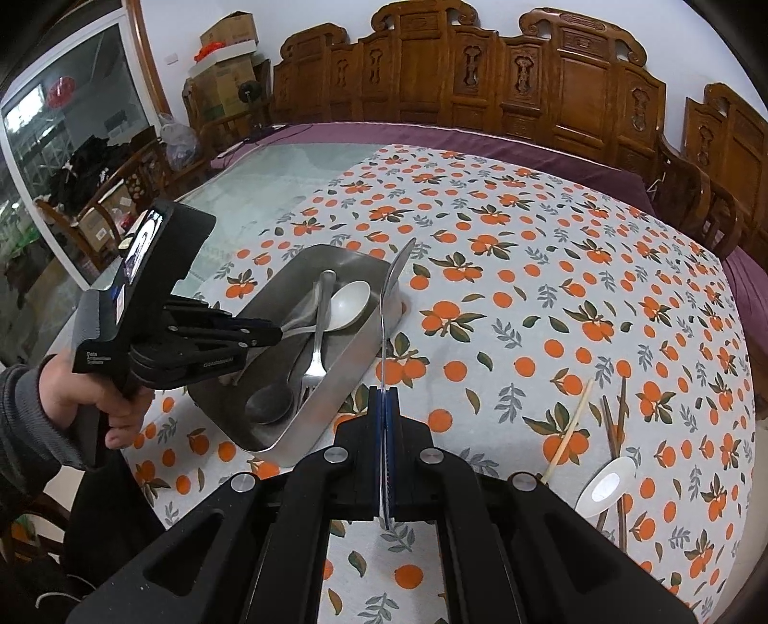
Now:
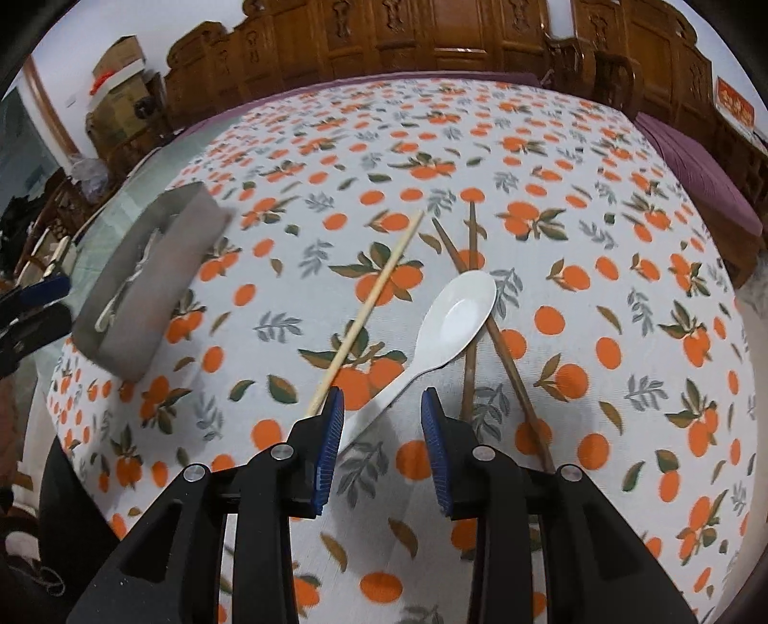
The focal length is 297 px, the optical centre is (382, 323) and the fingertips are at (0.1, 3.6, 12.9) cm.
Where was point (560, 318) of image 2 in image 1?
[653, 487]
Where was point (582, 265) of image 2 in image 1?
[674, 447]
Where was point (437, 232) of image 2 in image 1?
[600, 403]
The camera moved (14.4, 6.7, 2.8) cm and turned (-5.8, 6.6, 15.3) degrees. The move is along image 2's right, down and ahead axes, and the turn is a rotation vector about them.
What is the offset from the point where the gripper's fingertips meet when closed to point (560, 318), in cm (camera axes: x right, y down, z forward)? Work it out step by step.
Match in image 1: (653, 487)
Lens distortion: too large to triangulate
Depth ≈ 15.9 cm
Right of the camera ≈ 11.0 cm
Down from the camera ≈ -0.3 cm
From the fingertips = (right, down, depth) - fingertips = (11.0, -0.3, 15.9) - (0.1, 3.6, 12.9) = (10.9, -3.9, 3.0) cm
Is that point where the fingertips would close? no
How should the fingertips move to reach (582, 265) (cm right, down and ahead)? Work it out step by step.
Match in image 1: (674, 447)
Lens distortion: too large to triangulate
Depth ≈ 17.4 cm
Right of the camera ≈ 14.4 cm
Down from the camera ≈ -4.2 cm
From the fingertips = (right, down, depth) - fingertips = (14.4, -4.2, 17.4) - (0.1, 3.6, 12.9) = (14.3, -7.8, 4.5) cm
Is that point where the fingertips would close? no
